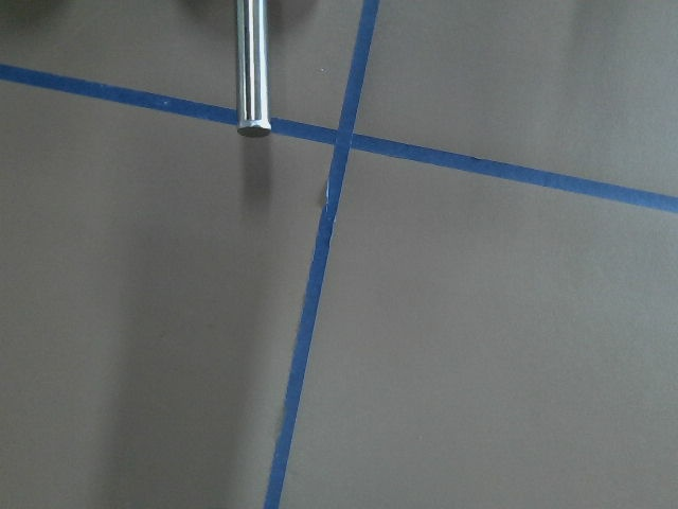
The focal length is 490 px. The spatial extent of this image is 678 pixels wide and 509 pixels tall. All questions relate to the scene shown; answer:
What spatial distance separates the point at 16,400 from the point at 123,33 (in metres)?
0.252

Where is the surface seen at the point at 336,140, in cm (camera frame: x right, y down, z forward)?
(-0.3, -7.4, 32.3)

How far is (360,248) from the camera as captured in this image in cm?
32.5

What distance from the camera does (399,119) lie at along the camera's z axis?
32.3 cm

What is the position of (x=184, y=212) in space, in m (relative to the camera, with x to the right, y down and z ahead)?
(-0.102, -0.027, 0.323)

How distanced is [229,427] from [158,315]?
8.9 cm

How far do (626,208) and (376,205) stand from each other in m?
0.168

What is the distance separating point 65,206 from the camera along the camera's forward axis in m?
0.321

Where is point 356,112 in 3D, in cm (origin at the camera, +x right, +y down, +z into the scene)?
(1.1, -9.2, 32.3)

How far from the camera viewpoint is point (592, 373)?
331 millimetres

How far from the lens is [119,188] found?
1.054 feet

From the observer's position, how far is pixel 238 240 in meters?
0.324

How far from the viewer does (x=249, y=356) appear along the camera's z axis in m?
0.326

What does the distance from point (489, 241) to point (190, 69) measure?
0.227 meters

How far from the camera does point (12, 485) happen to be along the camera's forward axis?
1.069 ft

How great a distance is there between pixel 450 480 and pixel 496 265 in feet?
0.487

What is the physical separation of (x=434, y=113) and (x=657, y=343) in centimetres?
21.6

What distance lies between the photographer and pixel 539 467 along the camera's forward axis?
1.089 ft
